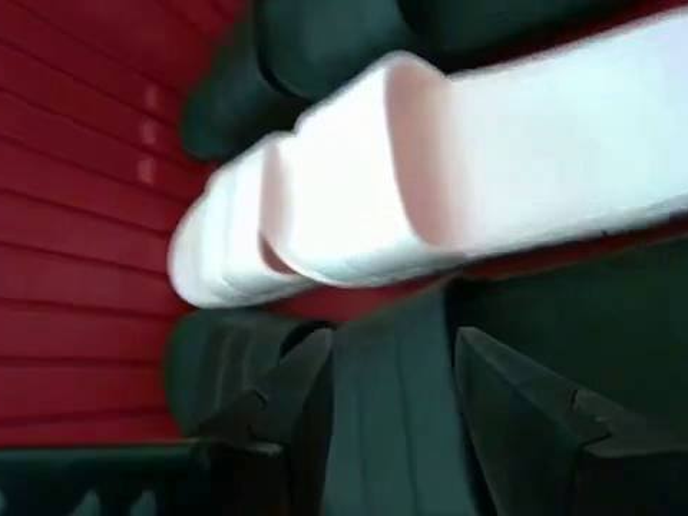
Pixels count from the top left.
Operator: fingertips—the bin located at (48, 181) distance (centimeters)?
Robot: 28.0
